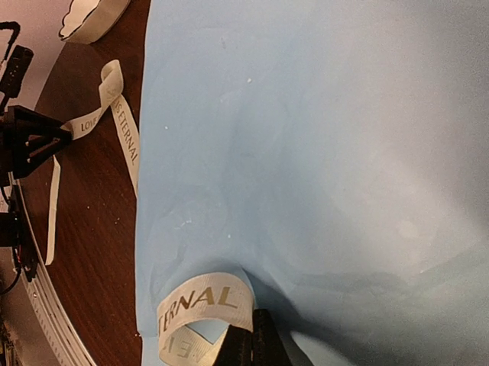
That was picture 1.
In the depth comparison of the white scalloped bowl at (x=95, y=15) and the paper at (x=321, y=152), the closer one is the paper.
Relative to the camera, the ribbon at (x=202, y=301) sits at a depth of 94 millimeters.
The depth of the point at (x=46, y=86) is 362 millimeters.
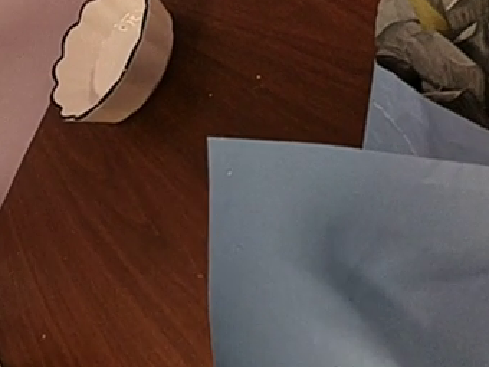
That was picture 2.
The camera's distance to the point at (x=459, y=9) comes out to 163 millimeters.
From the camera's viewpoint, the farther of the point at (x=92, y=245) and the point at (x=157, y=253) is the point at (x=92, y=245).
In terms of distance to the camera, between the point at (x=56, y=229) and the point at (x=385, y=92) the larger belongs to the point at (x=56, y=229).
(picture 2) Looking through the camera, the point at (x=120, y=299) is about 368 millimeters away.
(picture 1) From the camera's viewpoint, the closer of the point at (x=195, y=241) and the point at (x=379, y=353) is the point at (x=379, y=353).
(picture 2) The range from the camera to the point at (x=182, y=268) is 333 millimeters.
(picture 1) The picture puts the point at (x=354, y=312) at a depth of 102 millimeters.
